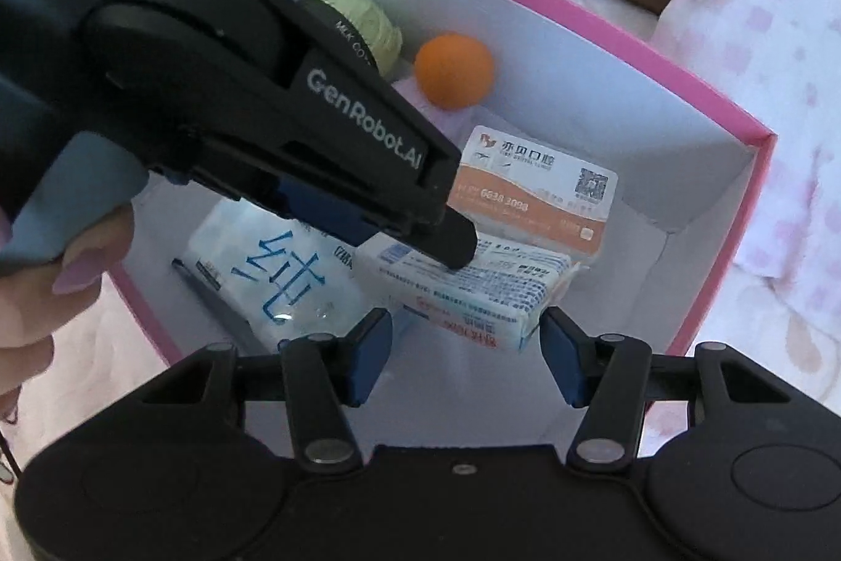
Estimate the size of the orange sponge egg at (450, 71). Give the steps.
Real size ≈ 4.3 cm
Edges: (417, 82), (493, 59)
Apparent size = sqrt((493 - 417)^2 + (82 - 59)^2) = 79 px
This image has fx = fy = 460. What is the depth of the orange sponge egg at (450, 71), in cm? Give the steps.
Distance from the camera = focal length * real size / apparent size = 460 * 4.3 / 79 = 25.0 cm
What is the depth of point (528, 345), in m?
0.223
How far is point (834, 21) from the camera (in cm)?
15.6
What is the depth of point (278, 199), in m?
0.158
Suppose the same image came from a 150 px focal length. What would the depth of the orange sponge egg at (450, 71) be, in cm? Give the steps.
Distance from the camera = focal length * real size / apparent size = 150 * 4.3 / 79 = 8.2 cm
